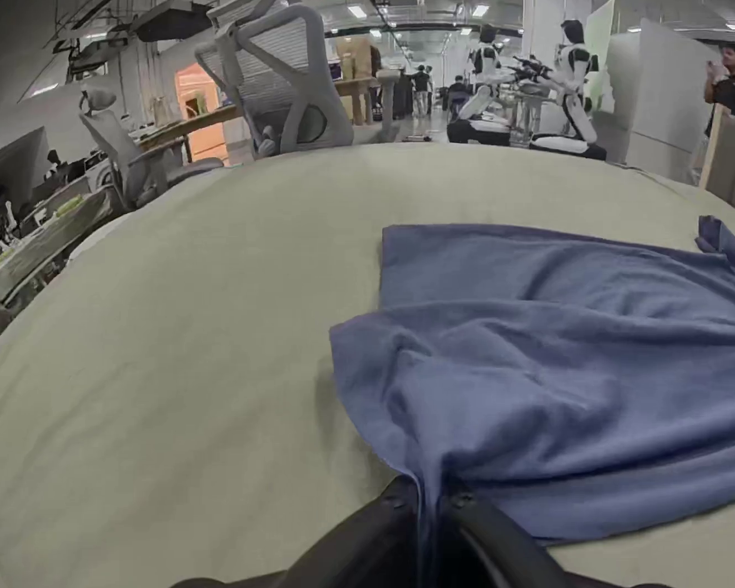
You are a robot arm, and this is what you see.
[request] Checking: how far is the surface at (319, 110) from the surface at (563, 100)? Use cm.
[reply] 247.8 cm
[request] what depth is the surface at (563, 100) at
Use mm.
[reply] 2149 mm
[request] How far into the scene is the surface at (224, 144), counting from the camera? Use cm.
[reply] 622.2 cm
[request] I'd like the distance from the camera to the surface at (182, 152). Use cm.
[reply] 170.0 cm
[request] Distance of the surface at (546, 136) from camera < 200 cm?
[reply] no
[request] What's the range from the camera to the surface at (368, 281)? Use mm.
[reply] 264 mm
